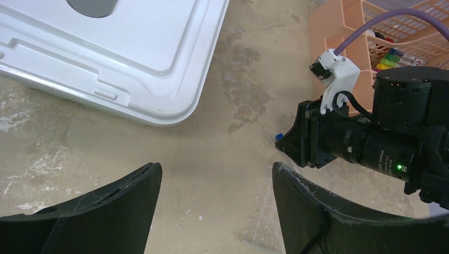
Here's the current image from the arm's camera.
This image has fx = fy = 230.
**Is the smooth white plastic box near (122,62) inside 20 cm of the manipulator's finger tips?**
Yep.

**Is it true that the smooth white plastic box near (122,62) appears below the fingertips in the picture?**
Nope.

